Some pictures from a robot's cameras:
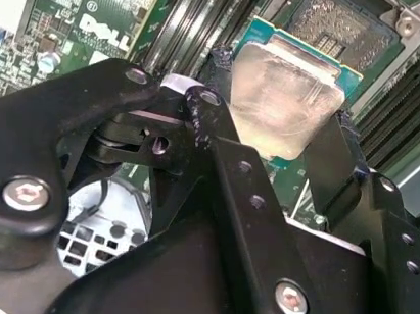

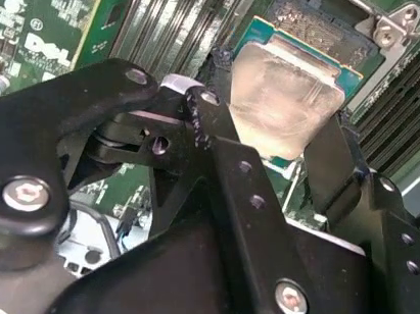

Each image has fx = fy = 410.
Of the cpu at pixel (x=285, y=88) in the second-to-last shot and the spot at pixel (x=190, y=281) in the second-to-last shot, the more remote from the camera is the cpu at pixel (x=285, y=88) in the second-to-last shot.
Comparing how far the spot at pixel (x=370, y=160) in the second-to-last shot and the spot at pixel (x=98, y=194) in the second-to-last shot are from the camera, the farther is the spot at pixel (x=98, y=194) in the second-to-last shot.
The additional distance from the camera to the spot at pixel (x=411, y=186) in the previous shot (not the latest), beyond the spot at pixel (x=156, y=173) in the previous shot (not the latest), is 12.5 centimeters.
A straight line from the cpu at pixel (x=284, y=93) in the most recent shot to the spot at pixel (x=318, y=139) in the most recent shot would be 2.3 centimeters long.
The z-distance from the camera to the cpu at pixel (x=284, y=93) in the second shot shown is 14.1 centimeters.
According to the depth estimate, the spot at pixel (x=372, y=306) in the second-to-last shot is 7.7 centimeters from the camera.
